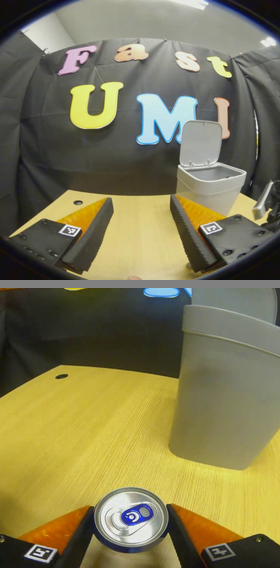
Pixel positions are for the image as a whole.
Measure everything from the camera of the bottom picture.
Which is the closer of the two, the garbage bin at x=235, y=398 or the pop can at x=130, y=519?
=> The pop can
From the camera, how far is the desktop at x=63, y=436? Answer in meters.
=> About 0.332 m
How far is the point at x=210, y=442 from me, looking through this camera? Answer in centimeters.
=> About 26.2 cm
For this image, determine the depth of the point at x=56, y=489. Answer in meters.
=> About 0.232 m
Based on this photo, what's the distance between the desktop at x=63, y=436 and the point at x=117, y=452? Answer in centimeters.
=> About 12.7 cm
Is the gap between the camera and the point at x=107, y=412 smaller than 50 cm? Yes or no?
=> Yes
